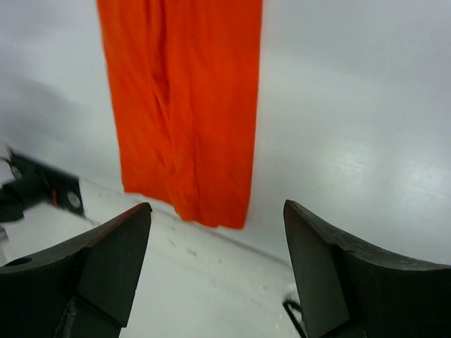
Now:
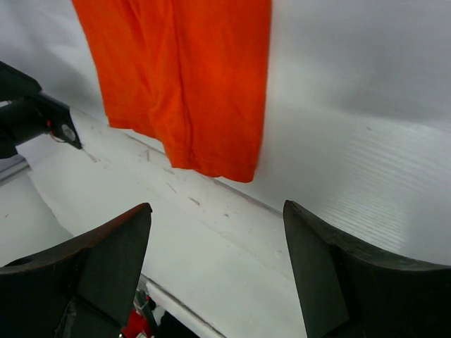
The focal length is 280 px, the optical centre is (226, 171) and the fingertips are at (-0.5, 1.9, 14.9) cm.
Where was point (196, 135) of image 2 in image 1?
[202, 197]
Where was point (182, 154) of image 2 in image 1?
[192, 211]
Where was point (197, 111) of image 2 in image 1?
[204, 179]
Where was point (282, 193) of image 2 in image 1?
[266, 236]
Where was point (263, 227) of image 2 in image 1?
[252, 268]
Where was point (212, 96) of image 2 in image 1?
[215, 168]
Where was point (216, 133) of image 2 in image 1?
[218, 194]
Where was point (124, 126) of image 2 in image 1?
[137, 192]
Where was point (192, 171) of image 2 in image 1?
[195, 225]
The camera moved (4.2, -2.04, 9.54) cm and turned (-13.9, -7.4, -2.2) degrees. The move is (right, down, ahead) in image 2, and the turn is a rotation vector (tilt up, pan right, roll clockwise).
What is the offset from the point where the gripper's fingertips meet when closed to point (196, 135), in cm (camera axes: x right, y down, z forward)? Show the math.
Same point in image 1: (202, 197)
Lens distortion: small
Corrected for the turn = (202, 197) rotated by (13.9, 7.4, 2.2) degrees = (239, 128)
Shift in x = 239 − 196 = 43 px
Pixels from centre = 239 − 226 = 13 px
Depth = (focal length × move right − pixels from centre × move ahead) ÷ shift = (280 × 4.2 − 13 × 9.54) ÷ 43 = (1176 − 124.02) ÷ 43 = 1051.98 ÷ 43 = 24.5 cm
Right of the camera = (x − centre x) × depth ÷ focal length = (196 − 226) × 24.5 ÷ 280 = -2.6 cm
Down from the camera = (y − centre y) × depth ÷ focal length = (135 − 171) × 24.5 ÷ 280 = -3.1 cm
From the fingertips = (right, down, depth) − fingertips = (-2.6, -3.1, 24.5) − (-0.5, 1.9, 14.9) = (-2.1, -5.0, 9.6) cm
Between the fingers? no
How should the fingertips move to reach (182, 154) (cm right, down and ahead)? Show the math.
Same point in image 1: (192, 211)
Lens distortion: small
Corrected for the turn = (192, 211) rotated by (13.9, 7.4, 2.2) degrees = (228, 142)
Shift in x = 228 − 182 = 46 px
Pixels from centre = 228 − 226 = 2 px
Depth = (focal length × move right − pixels from centre × move ahead) ÷ shift = (280 × 4.2 − 2 × 9.54) ÷ 46 = (1176 − 19.08) ÷ 46 = 1156.92 ÷ 46 = 25.2 cm
Right of the camera = (x − centre x) × depth ÷ focal length = (182 − 226) × 25.2 ÷ 280 = -4.0 cm
Down from the camera = (y − centre y) × depth ÷ focal length = (154 − 171) × 25.2 ÷ 280 = -1.5 cm
From the fingertips = (right, down, depth) − fingertips = (-4.0, -1.5, 25.2) − (-0.5, 1.9, 14.9) = (-3.5, -3.4, 10.3) cm
Between the fingers? no
